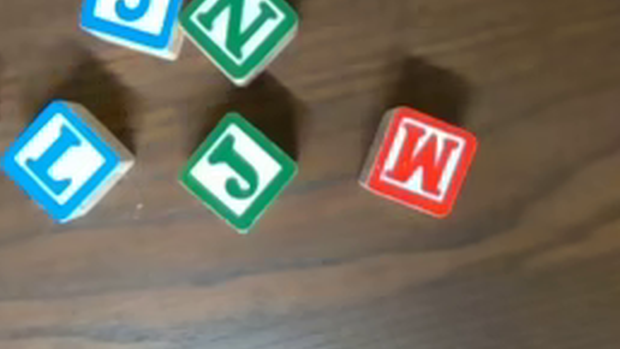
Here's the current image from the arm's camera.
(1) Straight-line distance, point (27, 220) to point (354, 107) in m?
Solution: 0.130 m.
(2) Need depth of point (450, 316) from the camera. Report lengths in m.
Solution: 0.300 m.
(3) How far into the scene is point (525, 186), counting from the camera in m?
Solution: 0.299 m.
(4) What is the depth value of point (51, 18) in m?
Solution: 0.291 m.
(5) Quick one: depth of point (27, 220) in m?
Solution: 0.293 m.
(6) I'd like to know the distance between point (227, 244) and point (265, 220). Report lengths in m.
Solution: 0.017 m.
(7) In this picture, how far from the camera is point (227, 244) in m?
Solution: 0.296 m.
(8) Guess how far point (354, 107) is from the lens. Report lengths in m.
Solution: 0.296 m.
